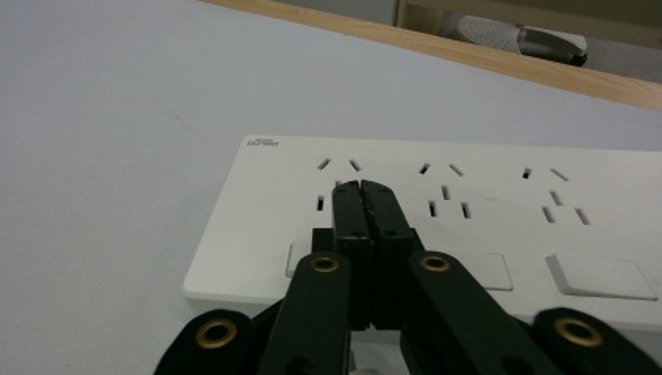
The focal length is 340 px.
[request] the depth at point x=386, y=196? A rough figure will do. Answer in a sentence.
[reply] It's about 96 mm away.
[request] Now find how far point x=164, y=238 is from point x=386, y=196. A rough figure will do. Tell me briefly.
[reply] ~109 mm
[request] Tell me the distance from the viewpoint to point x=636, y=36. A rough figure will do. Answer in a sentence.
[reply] I'd say 1027 mm.
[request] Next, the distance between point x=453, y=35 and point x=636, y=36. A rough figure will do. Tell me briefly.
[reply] Looks like 809 mm.
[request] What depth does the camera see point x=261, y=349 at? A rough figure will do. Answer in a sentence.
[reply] That's 61 mm.
